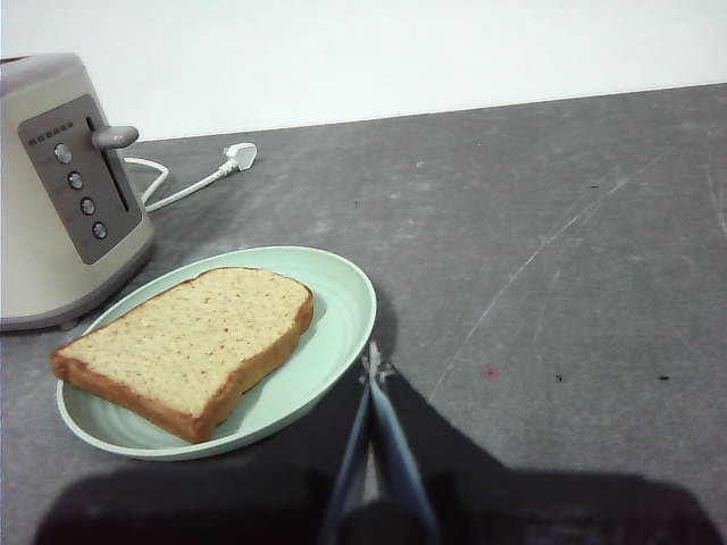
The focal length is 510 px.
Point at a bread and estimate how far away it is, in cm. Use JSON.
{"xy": [187, 342], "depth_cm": 31.4}
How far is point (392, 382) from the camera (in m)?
0.113
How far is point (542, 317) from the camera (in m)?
0.325
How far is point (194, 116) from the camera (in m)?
0.802
